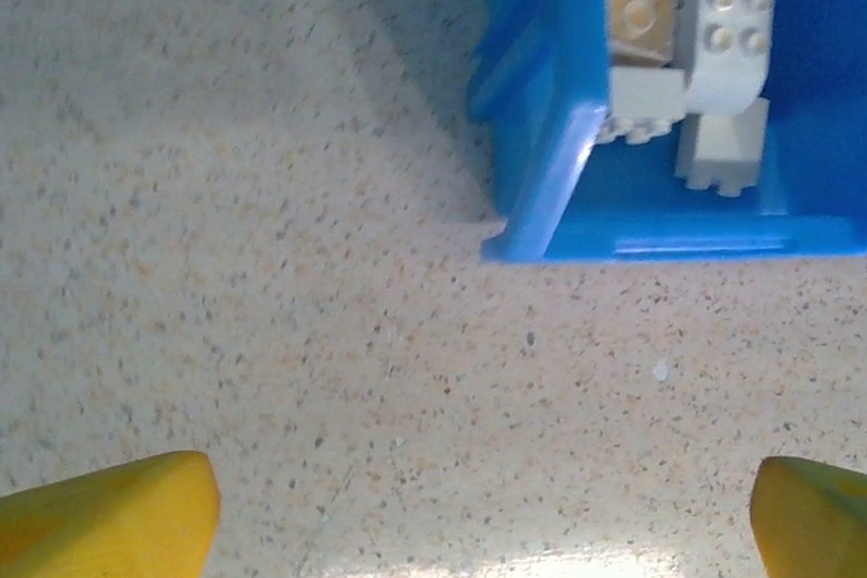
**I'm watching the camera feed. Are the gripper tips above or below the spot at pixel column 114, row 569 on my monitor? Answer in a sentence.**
The gripper tips appear above the spot at pixel column 114, row 569 in the shot.

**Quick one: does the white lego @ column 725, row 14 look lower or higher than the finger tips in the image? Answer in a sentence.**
The white lego @ column 725, row 14 is higher in the image.

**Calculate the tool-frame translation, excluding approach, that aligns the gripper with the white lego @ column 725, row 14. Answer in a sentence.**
The alignment correction needed for the white lego @ column 725, row 14 in the gripper's frame is 3.6in to the right and 2.4in up.

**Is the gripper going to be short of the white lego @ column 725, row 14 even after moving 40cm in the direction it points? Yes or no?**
No.

